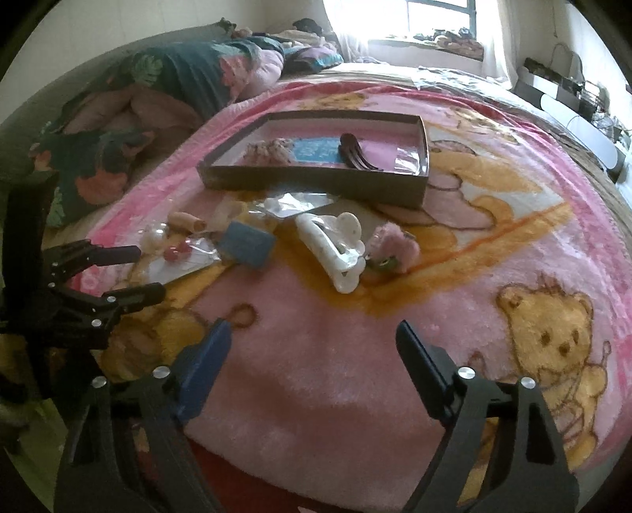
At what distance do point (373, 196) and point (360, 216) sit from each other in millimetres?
29

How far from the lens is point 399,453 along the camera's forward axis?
109mm

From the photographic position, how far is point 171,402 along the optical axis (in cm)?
5.6

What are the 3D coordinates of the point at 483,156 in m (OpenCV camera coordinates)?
(0.289, -0.176, 0.311)

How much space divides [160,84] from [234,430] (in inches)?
26.31

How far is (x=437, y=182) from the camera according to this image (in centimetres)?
27.1

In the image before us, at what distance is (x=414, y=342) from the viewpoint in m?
0.09

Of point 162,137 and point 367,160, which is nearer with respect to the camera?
point 367,160

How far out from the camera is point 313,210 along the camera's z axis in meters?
0.24

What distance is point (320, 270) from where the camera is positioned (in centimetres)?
19.3

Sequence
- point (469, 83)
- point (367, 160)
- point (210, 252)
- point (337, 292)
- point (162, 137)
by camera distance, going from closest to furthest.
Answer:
point (337, 292)
point (210, 252)
point (367, 160)
point (162, 137)
point (469, 83)

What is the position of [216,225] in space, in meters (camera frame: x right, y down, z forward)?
(-0.103, -0.035, 0.241)

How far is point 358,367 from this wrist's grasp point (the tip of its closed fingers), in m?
0.04

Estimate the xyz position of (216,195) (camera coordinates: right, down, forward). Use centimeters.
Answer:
(-13.0, -8.5, 30.1)

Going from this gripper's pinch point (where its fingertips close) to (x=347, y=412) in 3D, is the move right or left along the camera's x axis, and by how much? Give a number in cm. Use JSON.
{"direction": "right", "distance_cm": 2.0}

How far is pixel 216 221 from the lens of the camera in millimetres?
242

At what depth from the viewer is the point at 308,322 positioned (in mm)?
166

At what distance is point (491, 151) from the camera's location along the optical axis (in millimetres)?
323

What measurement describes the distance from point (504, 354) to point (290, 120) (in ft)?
1.60

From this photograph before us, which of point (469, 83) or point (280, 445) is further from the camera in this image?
point (469, 83)

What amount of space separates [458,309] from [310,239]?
0.13 m

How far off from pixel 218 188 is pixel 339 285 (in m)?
0.24

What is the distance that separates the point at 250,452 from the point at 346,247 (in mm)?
170

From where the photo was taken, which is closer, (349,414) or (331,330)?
(349,414)

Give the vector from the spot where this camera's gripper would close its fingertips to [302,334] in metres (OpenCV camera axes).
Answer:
(-0.009, 0.015, 0.032)

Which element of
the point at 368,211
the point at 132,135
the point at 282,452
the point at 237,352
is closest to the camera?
the point at 282,452

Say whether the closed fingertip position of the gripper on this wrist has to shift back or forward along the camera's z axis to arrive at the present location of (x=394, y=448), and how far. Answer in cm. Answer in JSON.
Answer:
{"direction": "back", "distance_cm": 1.8}
